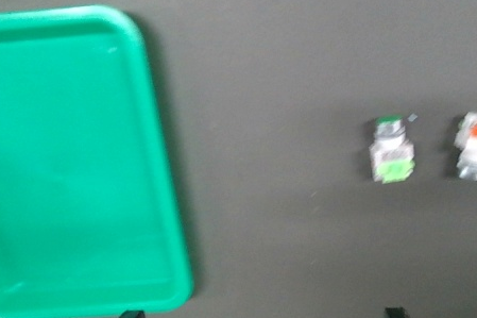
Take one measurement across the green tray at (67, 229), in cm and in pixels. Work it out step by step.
True span ≈ 33.6 cm
Edges: (49, 10), (74, 317)
Span in the image = √((74 − 49)² + (317 − 10)²) = 308 px
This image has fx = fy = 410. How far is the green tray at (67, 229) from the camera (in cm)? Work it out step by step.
Distance from the camera = focal length × true span / span in the image = 410 × 33.6 / 308 = 44.7 cm
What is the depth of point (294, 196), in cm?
45.8
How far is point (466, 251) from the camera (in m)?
0.48
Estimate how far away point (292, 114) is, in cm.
42.6
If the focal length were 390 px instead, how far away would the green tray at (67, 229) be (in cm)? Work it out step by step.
Distance from the camera = focal length × true span / span in the image = 390 × 33.6 / 308 = 42.5 cm
